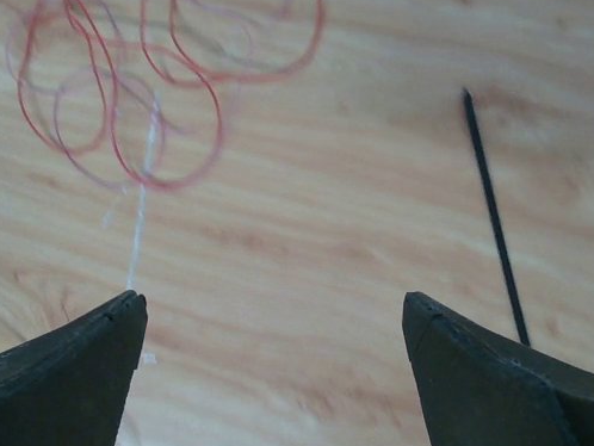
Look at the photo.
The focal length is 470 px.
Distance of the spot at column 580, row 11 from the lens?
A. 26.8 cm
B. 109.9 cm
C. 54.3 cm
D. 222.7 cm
A. 26.8 cm
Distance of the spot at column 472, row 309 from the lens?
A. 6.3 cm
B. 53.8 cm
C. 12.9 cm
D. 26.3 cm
D. 26.3 cm
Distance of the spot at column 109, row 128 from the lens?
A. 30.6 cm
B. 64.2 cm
A. 30.6 cm
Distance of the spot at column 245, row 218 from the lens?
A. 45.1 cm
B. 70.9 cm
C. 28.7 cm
C. 28.7 cm
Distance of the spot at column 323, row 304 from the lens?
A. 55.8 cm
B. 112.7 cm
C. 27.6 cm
C. 27.6 cm
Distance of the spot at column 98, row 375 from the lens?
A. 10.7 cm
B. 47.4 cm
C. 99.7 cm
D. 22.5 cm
A. 10.7 cm
